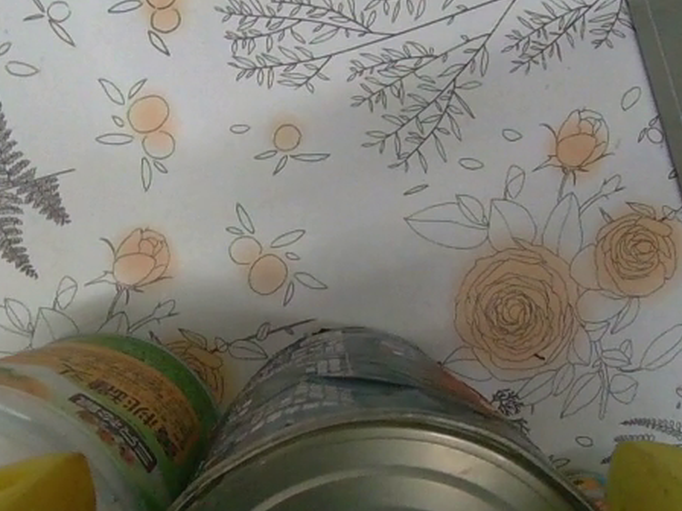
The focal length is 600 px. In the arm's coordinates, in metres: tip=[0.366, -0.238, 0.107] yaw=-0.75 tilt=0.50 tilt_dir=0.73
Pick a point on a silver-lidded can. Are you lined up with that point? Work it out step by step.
Silver-lidded can: at (361, 493)
Where the gripper would land: (349, 476)
Error right in the picture ≈ 0.001 m
Error up in the picture ≈ 0.002 m
Picture right, in the arm's axes = (cos(yaw), sin(yaw)) = (cos(-0.75), sin(-0.75)) = (0.732, -0.682)
Picture up, in the arm's axes = (-sin(yaw), cos(yaw)) = (0.682, 0.732)
Move = error right × picture right + error up × picture up = 0.001 × (0.732, -0.682) + 0.002 × (0.682, 0.732) = (0.002, 0.001) m
Goal = tip + move = (0.366, -0.238) + (0.002, 0.001) = (0.368, -0.237) m
Length of the move = √(0.002² + 0.001²) = 0.002 m
Lined up (within 0.02 m)? 0.002 < 0.02, so yes
